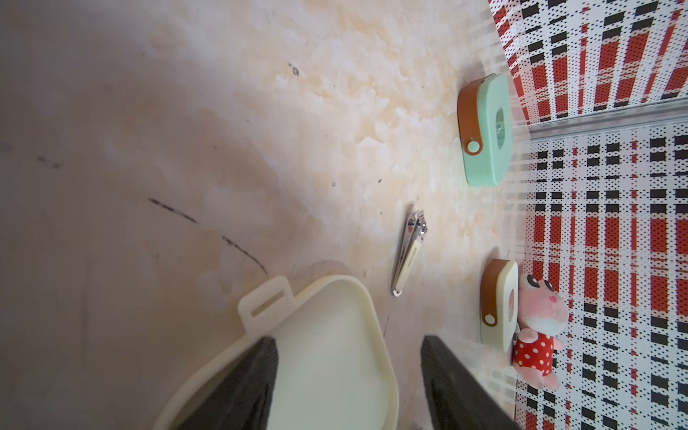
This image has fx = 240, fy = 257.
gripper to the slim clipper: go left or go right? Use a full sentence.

Relative to my fingers, the slim clipper is on my right.

